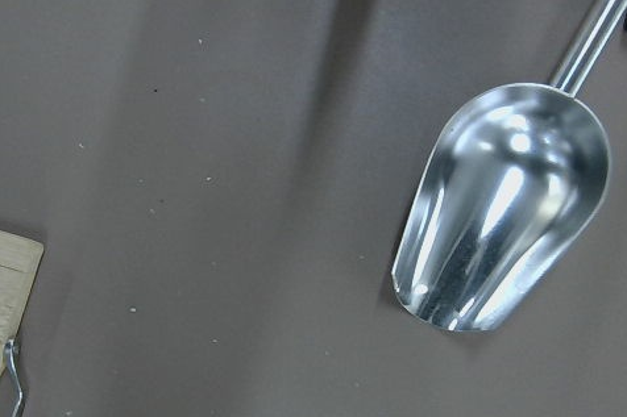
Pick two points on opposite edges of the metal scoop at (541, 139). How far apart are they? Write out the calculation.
True size ≈ 8.7 cm
Endpoints: (467, 102), (609, 173)
Size in the image = √((609 - 467)² + (173 - 102)²) = 159 px
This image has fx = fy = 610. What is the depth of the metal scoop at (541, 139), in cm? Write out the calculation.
Distance from the camera = focal length · true size / size in the image = 610 · 8.7 / 159 = 33.4 cm
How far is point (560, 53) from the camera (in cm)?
39.0
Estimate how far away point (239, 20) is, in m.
0.398
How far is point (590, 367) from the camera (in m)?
0.371
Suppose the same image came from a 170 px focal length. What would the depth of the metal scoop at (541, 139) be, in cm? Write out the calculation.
Distance from the camera = focal length · true size / size in the image = 170 · 8.7 / 159 = 9.3 cm
